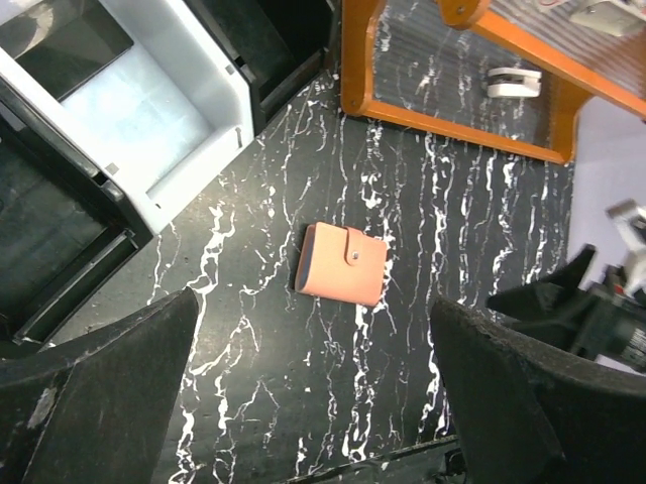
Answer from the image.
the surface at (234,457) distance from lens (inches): 15.2
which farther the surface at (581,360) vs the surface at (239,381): surface at (239,381)
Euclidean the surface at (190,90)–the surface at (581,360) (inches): 13.0
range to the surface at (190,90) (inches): 12.9
